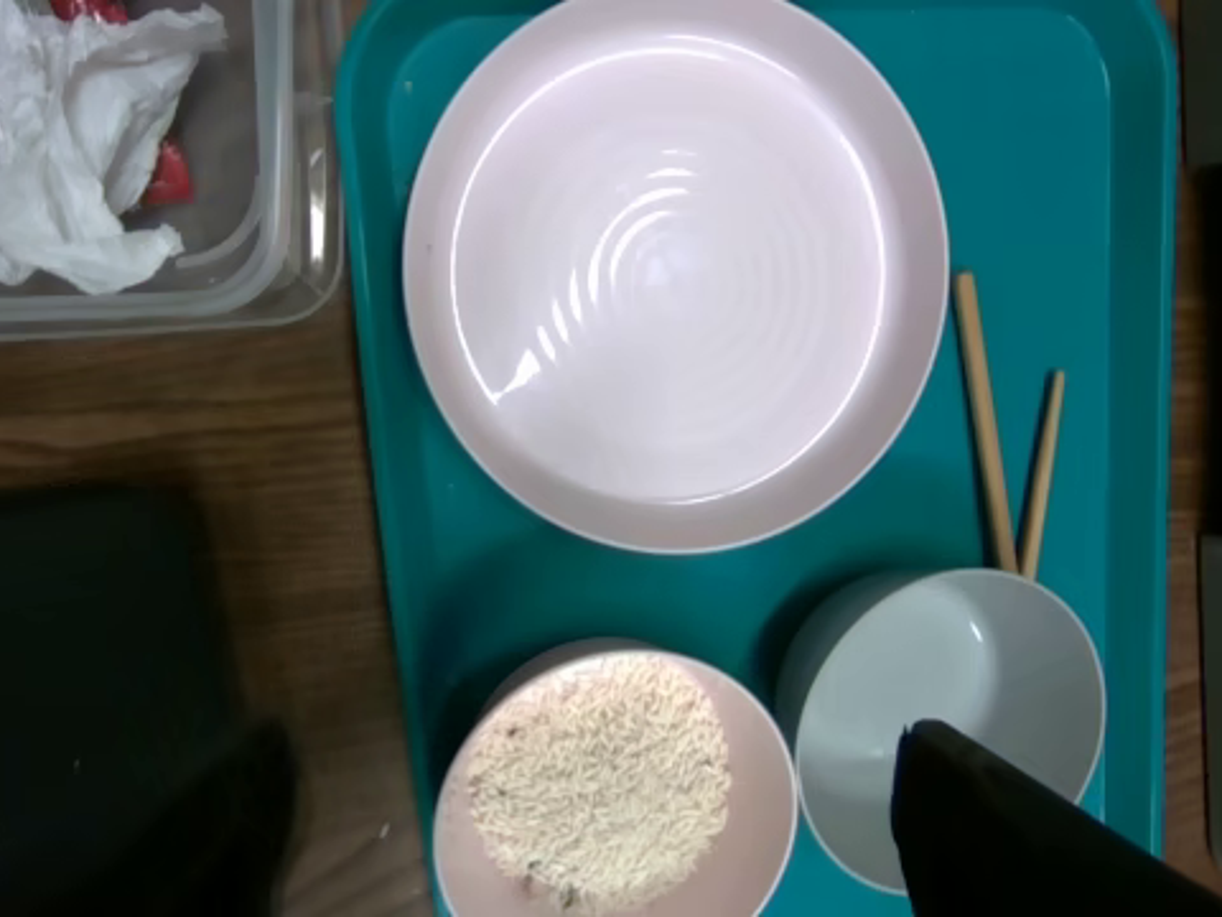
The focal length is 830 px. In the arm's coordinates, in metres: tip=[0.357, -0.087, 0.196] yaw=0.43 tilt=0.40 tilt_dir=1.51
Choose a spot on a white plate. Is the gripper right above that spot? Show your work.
White plate: pixel (678, 233)
Where the gripper would land: (485, 495)
Gap right in the picture ≈ 0.066 m
Gap up in the picture ≈ 0.092 m
Picture right, in the arm's axes = (cos(yaw), sin(yaw)) = (cos(0.43), sin(0.43)) = (0.909, 0.417)
Picture up, in the arm's axes = (-sin(yaw), cos(yaw)) = (-0.417, 0.909)
Move = gap right * picture right + gap up * picture up = 0.066 * (0.909, 0.417) + 0.092 * (-0.417, 0.909) = (0.022, 0.111) m
Target = tip + move = (0.357, -0.087) + (0.022, 0.111) = (0.379, 0.024) m
Distance to move = sqrt(0.022^2 + 0.111^2) = 0.113 m
Lined up (within 0.02 m)? 0.113 >= 0.02, so no
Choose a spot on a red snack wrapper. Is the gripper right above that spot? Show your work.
Red snack wrapper: pixel (169, 189)
Where the gripper would land: (485, 495)
Gap right in the picture ≈ -0.094 m
Gap up in the picture ≈ 0.097 m
Picture right, in the arm's axes = (cos(yaw), sin(yaw)) = (cos(0.43), sin(0.43)) = (0.909, 0.417)
Picture up, in the arm's axes = (-sin(yaw), cos(yaw)) = (-0.417, 0.909)
Move = gap right * picture right + gap up * picture up = -0.094 * (0.909, 0.417) + 0.097 * (-0.417, 0.909) = (-0.126, 0.049) m
Target = tip + move = (0.357, -0.087) + (-0.126, 0.049) = (0.231, -0.038) m
Distance to move = sqrt((-0.126)^2 + 0.049^2) = 0.135 m
Lined up (within 0.02 m)? 0.135 >= 0.02, so no
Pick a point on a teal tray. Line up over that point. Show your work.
Teal tray: pixel (1034, 80)
Where the gripper would land: (485, 495)
Gap right in the picture ≈ 0.208 m
Gap up in the picture ≈ 0.156 m
Picture right, in the arm's axes = (cos(yaw), sin(yaw)) = (cos(0.43), sin(0.43)) = (0.909, 0.417)
Picture up, in the arm's axes = (-sin(yaw), cos(yaw)) = (-0.417, 0.909)
Move = gap right * picture right + gap up * picture up = 0.208 * (0.909, 0.417) + 0.156 * (-0.417, 0.909) = (0.124, 0.229) m
Target = tip + move = (0.357, -0.087) + (0.124, 0.229) = (0.481, 0.142) m
Distance to move = sqrt(0.124^2 + 0.229^2) = 0.260 m
Lined up already (within 0.02 m)? 0.260 >= 0.02, so no
